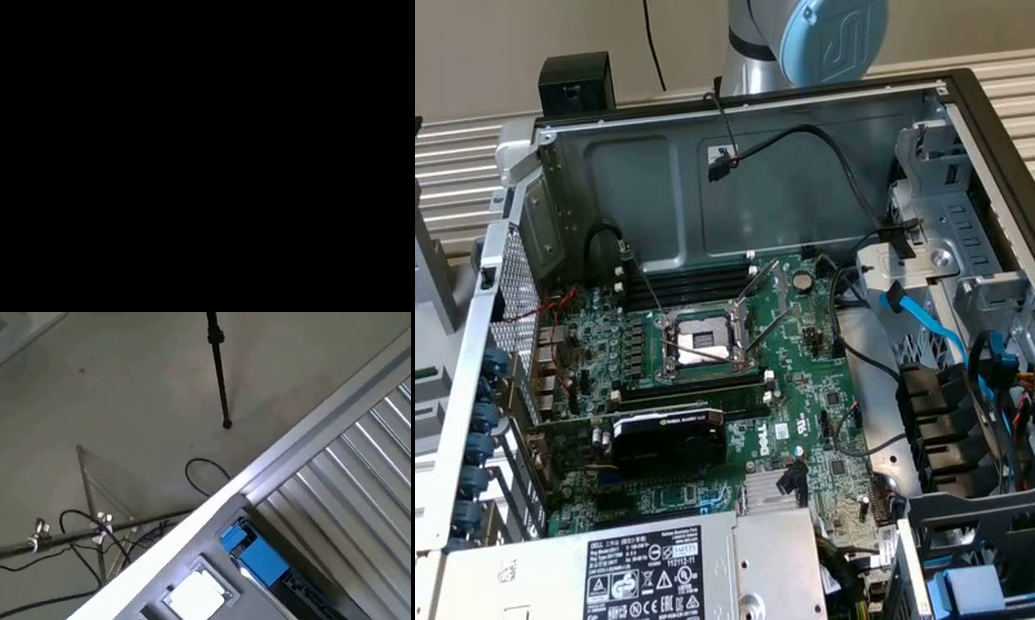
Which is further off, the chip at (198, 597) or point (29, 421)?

point (29, 421)

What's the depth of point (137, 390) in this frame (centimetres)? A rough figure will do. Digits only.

126

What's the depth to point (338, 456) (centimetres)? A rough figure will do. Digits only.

38

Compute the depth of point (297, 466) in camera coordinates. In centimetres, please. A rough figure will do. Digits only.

38

